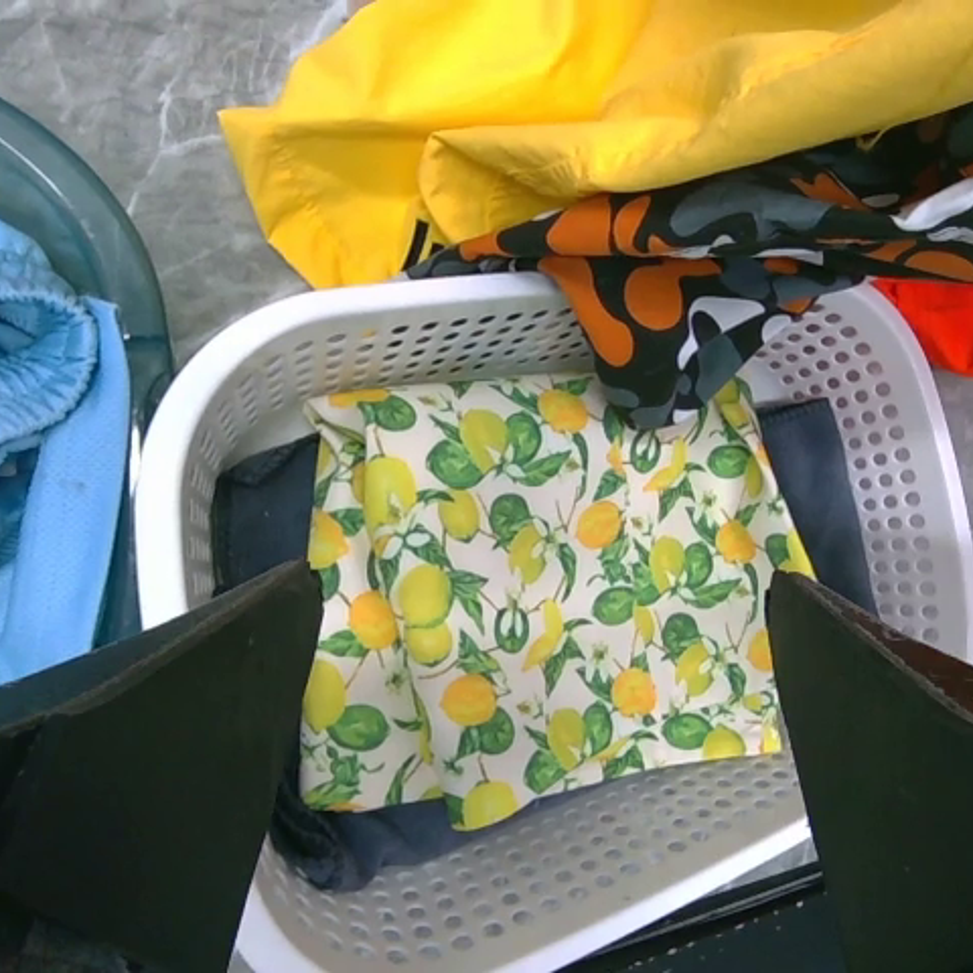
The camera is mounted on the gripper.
Query: The white perforated basket at (436, 335): still ahead of the fingertips after they advance 30cm in the direction they face? Answer yes or no.
Result: no
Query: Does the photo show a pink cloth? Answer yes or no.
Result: no
